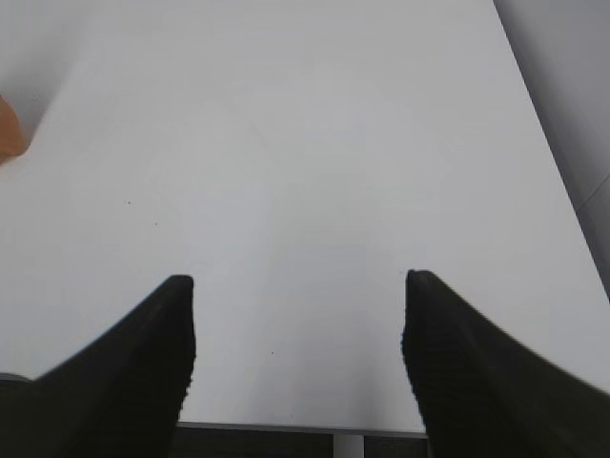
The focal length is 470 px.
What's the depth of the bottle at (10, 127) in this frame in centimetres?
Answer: Roughly 40.0 cm from the viewpoint.
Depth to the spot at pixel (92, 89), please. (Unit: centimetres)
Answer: The depth is 47.4 cm.
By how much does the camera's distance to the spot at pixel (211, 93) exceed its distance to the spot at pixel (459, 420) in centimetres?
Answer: It's 39.8 cm deeper.
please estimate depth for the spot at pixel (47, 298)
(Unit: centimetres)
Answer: 34.2 cm from the camera.
